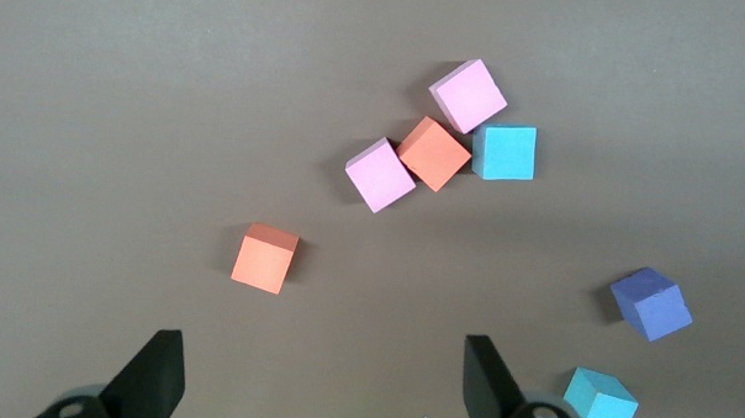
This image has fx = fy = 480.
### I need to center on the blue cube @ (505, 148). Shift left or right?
right

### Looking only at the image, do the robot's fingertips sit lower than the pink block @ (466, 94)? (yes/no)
Yes.

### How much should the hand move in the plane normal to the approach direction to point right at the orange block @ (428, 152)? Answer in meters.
right: 0.096 / up: 0.059

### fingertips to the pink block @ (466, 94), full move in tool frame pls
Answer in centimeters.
right: 13.7 / up: 12.5 / forward: 39.0

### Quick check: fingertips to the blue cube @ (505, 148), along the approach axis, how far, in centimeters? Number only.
39.7

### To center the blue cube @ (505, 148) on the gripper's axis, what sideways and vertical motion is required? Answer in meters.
right: 0.185 / up: 0.063

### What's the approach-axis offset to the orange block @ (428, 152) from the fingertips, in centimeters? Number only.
39.5

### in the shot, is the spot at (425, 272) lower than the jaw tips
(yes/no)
No.

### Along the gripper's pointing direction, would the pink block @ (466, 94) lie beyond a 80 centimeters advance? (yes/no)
No.

